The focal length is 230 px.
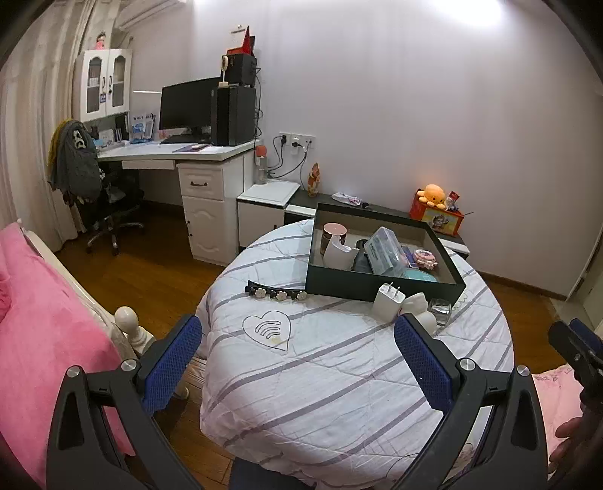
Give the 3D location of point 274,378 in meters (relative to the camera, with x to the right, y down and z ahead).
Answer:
(-0.024, 0.150, 0.236)

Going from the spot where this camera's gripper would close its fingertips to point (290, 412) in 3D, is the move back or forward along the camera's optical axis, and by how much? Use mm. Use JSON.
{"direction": "forward", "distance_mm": 72}

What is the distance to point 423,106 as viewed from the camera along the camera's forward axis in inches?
43.39

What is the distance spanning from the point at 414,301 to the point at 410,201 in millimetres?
1391

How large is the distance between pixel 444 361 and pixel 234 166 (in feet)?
4.356

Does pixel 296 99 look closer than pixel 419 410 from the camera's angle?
No

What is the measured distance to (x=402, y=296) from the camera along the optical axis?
1.007ft

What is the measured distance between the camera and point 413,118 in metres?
1.170

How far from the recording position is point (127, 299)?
1114 mm

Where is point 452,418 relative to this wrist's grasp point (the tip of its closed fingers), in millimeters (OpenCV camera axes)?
(44, 13, -90)

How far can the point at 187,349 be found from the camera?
0.091 metres

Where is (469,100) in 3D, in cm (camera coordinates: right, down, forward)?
(113.6, -97.3, 96.3)

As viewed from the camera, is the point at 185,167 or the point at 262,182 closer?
the point at 185,167

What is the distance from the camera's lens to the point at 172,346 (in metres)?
0.079

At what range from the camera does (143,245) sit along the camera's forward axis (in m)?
1.544

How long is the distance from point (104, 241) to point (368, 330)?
2.163m

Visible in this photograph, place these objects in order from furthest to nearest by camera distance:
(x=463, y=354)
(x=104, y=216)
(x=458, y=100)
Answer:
(x=104, y=216), (x=458, y=100), (x=463, y=354)

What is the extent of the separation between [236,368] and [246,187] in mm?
1321

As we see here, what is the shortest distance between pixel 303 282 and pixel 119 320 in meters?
0.465

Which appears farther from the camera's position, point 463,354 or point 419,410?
point 463,354

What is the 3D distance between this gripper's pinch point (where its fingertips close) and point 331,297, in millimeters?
236

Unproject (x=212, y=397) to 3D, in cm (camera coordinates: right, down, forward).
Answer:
(-10.8, 19.3, 24.2)

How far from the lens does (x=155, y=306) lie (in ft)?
3.676

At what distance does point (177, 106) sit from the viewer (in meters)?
1.296

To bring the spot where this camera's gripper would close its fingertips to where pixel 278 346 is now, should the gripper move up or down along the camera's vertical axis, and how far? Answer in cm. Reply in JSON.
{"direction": "down", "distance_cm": 8.9}

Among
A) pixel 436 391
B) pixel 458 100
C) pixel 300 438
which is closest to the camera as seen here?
pixel 436 391

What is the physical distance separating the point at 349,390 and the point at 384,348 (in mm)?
83
